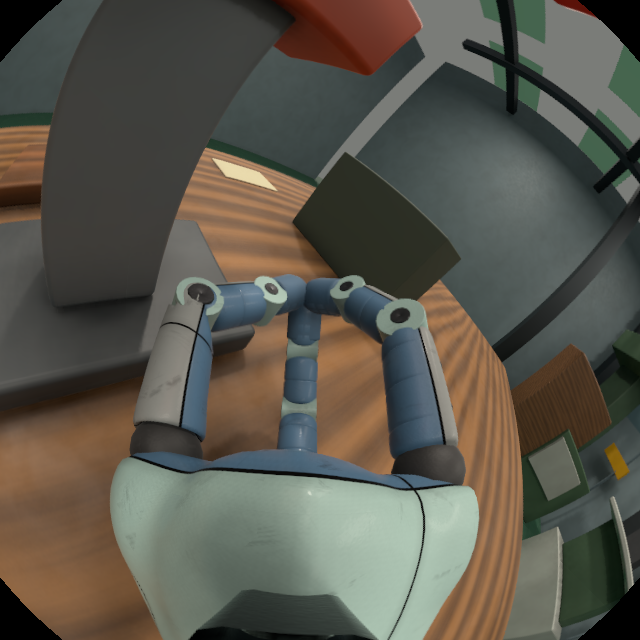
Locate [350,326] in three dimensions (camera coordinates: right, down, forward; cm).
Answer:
(3.8, 0.8, 30.8)

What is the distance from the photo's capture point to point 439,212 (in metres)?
4.539

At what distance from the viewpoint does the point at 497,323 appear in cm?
416.1

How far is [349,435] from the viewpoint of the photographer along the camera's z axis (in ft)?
0.628

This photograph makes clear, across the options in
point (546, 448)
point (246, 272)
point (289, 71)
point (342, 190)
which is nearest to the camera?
point (246, 272)

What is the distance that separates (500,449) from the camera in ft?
1.241

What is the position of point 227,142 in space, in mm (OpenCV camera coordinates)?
(-1923, -3689, 3971)

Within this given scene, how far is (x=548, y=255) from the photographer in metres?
3.283

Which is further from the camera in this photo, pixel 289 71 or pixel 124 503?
pixel 289 71

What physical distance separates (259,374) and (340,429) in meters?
0.080

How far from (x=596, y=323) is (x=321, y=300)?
20.207 feet

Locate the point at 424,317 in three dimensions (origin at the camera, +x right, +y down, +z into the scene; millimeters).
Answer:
(34, -1, 76)

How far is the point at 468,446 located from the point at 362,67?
0.442 metres

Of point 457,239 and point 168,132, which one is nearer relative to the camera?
point 168,132

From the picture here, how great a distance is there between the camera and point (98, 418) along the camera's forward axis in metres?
0.087

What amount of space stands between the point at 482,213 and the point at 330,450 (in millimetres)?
5556

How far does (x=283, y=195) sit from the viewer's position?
509 mm

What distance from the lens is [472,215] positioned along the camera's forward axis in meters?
4.128

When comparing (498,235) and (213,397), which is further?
(498,235)

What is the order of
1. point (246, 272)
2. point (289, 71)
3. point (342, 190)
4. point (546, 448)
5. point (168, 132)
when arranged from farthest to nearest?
point (289, 71), point (546, 448), point (342, 190), point (246, 272), point (168, 132)

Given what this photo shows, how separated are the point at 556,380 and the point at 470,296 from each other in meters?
3.027

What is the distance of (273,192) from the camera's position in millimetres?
483

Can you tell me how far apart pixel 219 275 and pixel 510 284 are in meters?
5.417
